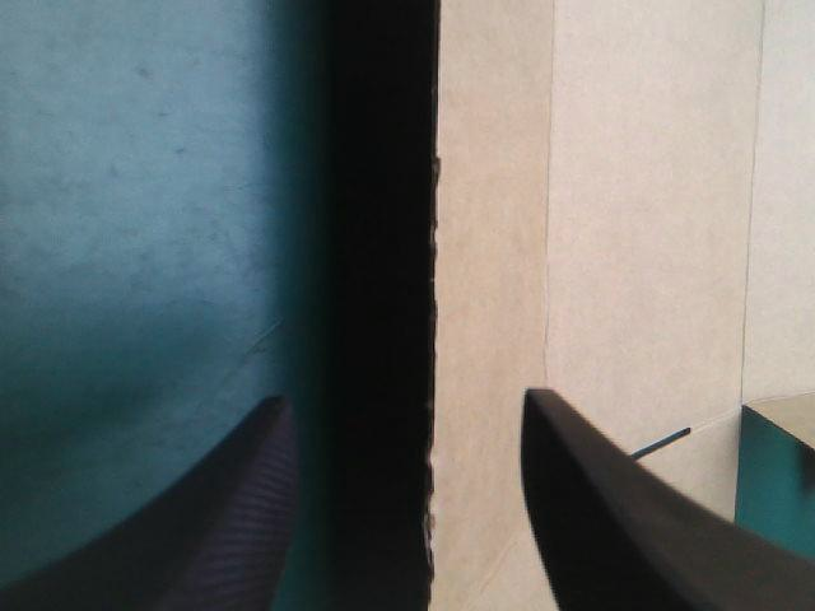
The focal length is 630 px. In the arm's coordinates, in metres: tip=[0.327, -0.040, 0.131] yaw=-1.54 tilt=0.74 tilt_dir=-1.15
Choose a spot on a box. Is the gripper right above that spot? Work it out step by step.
Box: at (774, 475)
Going straight down, the gripper lands at: (245, 375)
Error right in the image ≈ 0.306 m
Error up in the image ≈ -0.113 m
Image right, in the arm's axes = (cos(yaw), sin(yaw)) = (cos(-1.54), sin(-1.54)) = (0.031, -1.000)
Image up, in the arm's axes = (-sin(yaw), cos(yaw)) = (1.000, 0.031)
Move = error right * image right + error up * image up = 0.306 * (0.031, -1.000) + (-0.113) * (1.000, 0.031) = (-0.104, -0.310) m
New position = tip + move = (0.327, -0.040) + (-0.104, -0.310) = (0.223, -0.350) m
Distance to move = sqrt((-0.104)^2 + (-0.310)^2) = 0.327 m
Lined up (within 0.02 m)? 0.327 >= 0.02, so no
